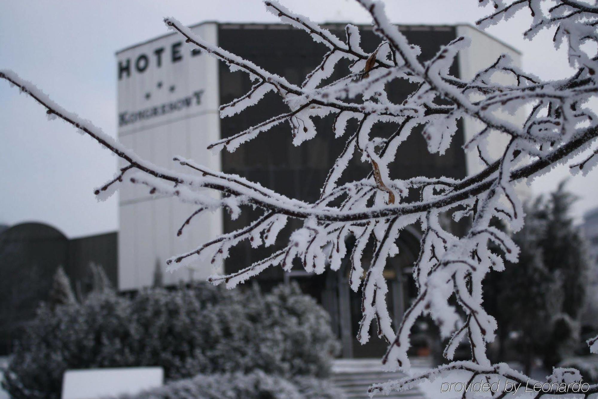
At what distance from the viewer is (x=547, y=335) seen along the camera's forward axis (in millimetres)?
14430

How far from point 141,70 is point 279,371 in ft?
48.3

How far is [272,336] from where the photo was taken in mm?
10602

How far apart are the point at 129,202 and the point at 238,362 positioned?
12.6 metres

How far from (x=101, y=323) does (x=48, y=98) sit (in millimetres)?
10982

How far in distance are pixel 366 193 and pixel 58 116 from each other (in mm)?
721

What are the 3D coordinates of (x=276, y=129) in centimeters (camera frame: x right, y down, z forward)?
(-70, -222, 1723)

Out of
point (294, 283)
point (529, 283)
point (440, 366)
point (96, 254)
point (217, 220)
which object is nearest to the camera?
point (440, 366)

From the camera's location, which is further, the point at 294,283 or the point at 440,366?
the point at 294,283

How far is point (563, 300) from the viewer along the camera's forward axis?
1521 cm

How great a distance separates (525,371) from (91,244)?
18252 mm

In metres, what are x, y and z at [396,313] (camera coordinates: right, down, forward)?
(2.83, 3.33, 15.87)

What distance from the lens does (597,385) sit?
1224 millimetres

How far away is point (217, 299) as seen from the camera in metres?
11.7

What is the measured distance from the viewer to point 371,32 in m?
13.3

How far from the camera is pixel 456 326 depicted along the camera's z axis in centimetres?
83

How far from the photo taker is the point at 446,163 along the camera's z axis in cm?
1788

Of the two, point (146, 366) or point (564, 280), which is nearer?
point (146, 366)

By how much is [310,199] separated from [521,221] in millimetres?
16672

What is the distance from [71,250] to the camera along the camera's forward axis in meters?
25.3

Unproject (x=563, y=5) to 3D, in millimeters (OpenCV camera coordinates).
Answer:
(666, -489, 1374)

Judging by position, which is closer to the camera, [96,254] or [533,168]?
[533,168]

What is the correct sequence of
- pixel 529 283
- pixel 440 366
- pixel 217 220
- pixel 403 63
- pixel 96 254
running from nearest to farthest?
pixel 403 63 < pixel 440 366 < pixel 529 283 < pixel 217 220 < pixel 96 254
